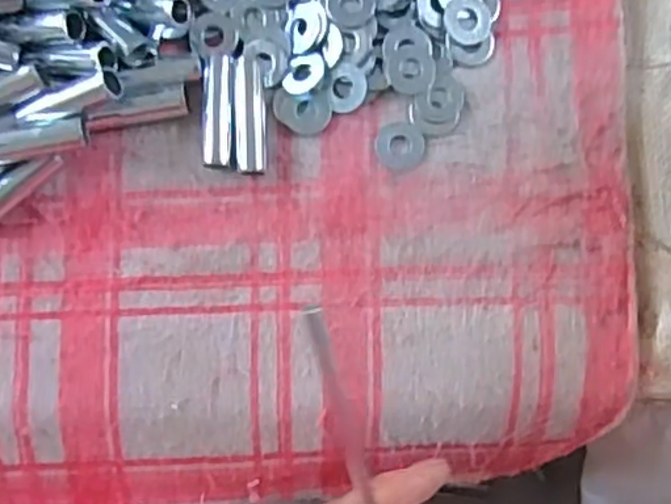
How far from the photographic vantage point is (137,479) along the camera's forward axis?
0.290 metres

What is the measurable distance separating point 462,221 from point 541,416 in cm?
8.1

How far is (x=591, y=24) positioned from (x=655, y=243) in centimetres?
8.8

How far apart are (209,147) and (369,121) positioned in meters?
0.063

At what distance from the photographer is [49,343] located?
28.5 cm

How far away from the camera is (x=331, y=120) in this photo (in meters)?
0.300

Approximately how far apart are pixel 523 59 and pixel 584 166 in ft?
0.158

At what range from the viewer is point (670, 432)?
1.183 feet

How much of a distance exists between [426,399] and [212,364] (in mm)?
82

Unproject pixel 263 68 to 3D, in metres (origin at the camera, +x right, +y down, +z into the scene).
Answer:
(-0.028, -0.070, 0.298)

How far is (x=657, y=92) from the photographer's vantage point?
310 millimetres

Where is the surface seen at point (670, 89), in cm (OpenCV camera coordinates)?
(13.2, -6.3, 31.0)

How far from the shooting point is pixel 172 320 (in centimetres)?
28.7

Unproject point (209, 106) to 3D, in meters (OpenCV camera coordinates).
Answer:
(-0.048, -0.054, 0.292)

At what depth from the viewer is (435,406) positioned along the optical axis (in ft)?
0.940

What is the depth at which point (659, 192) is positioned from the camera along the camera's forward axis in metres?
0.304

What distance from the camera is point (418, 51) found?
0.302m
